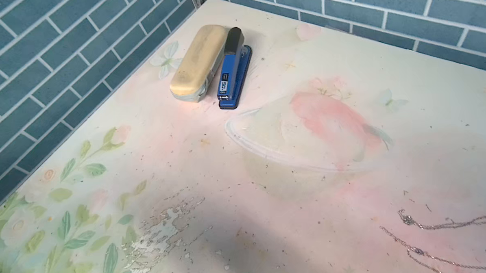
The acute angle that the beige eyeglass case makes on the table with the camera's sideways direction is 66 degrees.
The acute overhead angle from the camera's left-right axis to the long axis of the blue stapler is 77 degrees.
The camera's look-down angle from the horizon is 54 degrees.
